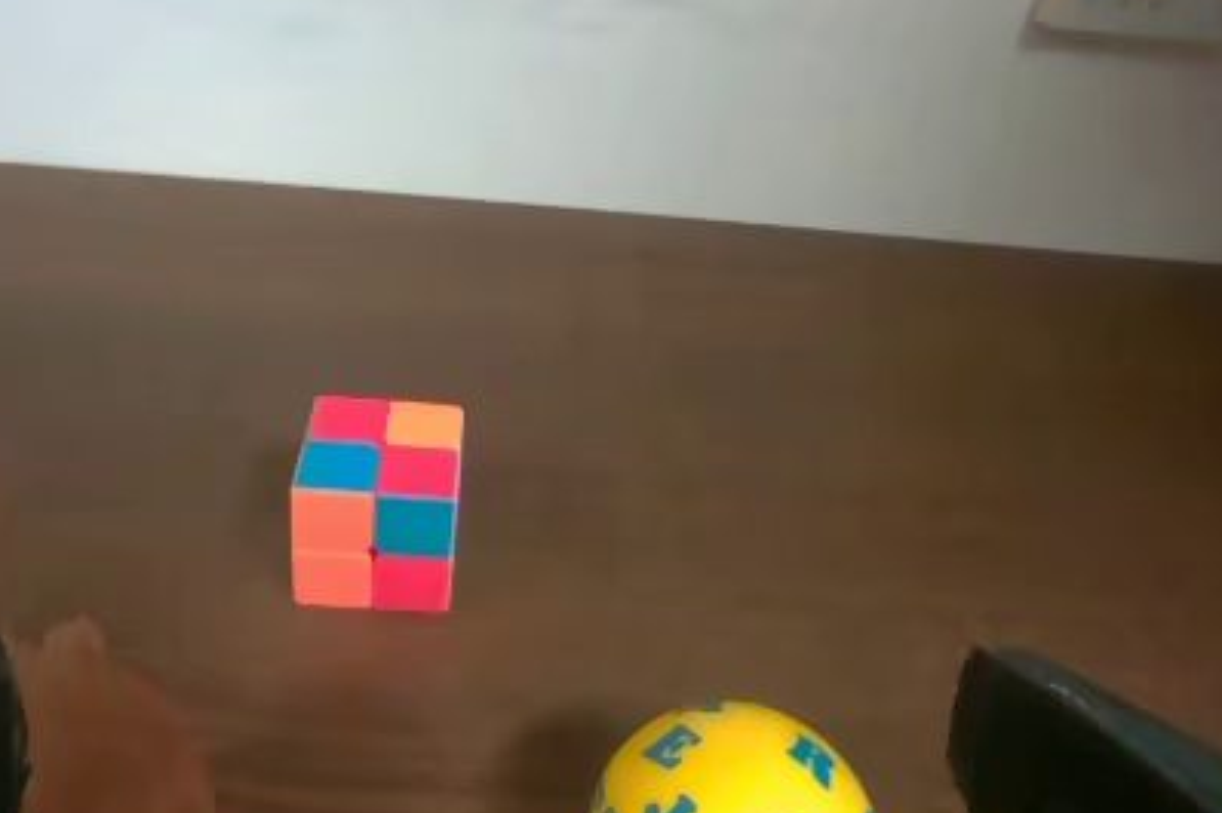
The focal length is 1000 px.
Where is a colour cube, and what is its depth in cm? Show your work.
Position in the image: (376, 486)
Opposite edges: (369, 605), (380, 400)
Span in the image = √((380 - 369)² + (605 - 400)²) = 205 px
Actual span ≈ 6.7 cm
Distance = focal length × actual span / span in the image = 1000 × 6.7 / 205 = 32.7 cm
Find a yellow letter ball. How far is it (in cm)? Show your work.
Position in the image: (732, 793)
Opposite edges: (597, 791), (861, 791)
Span in the image = 861 - 597 = 264 px
Actual span ≈ 5.7 cm
Distance = focal length × actual span / span in the image = 1000 × 5.7 / 264 = 21.6 cm
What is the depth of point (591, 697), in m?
0.305
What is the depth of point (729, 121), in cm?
60.5
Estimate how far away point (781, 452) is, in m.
0.427
